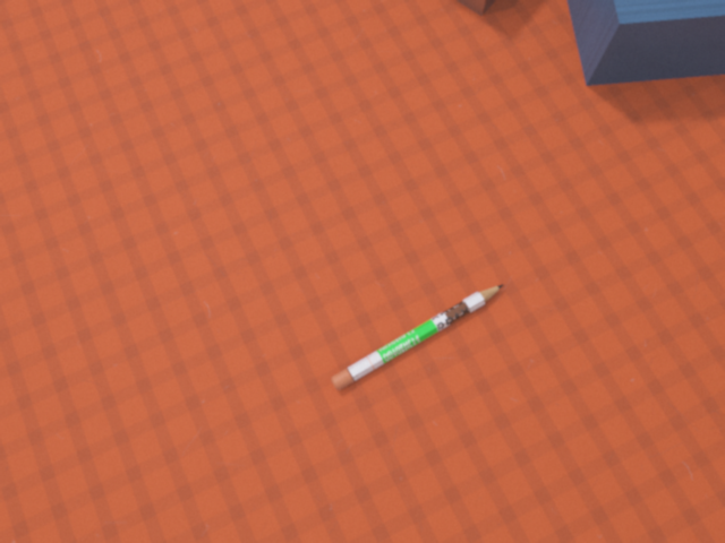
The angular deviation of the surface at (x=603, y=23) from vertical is 0 degrees.
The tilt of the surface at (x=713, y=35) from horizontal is 90 degrees.
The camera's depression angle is 72 degrees.
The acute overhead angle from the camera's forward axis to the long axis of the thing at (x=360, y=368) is 63 degrees.
